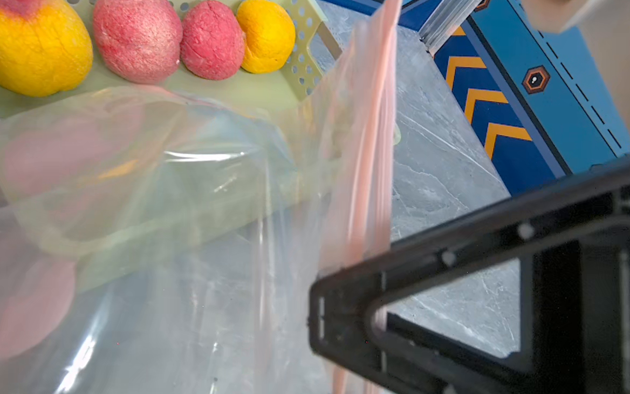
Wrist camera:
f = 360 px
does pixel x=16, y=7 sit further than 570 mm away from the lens No
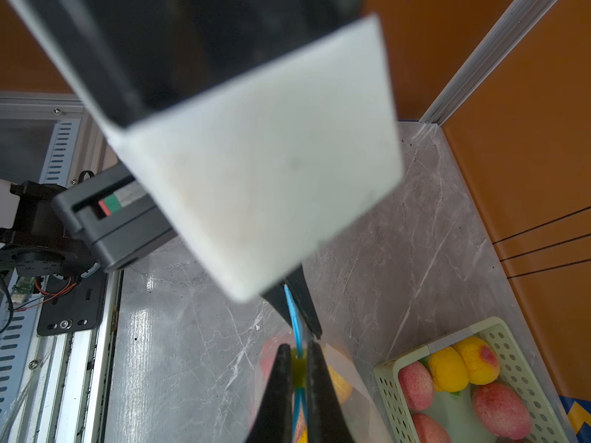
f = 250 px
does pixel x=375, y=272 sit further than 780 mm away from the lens No
